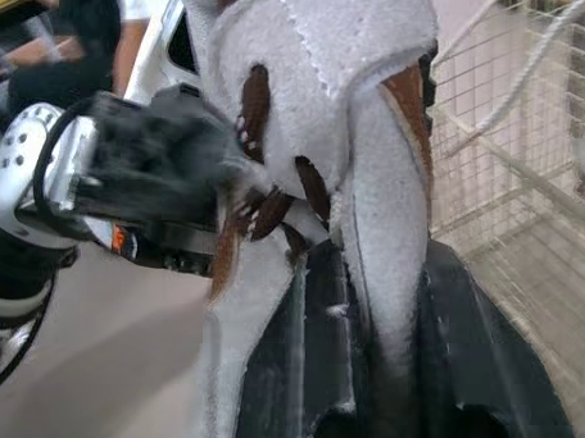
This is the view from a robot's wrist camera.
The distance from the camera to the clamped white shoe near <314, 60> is 0.077 metres.
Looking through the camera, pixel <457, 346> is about 0.061 metres away.
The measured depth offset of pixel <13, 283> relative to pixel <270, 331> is 0.234 metres.
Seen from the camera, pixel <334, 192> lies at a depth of 0.078 metres.
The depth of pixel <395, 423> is 0.067 metres.
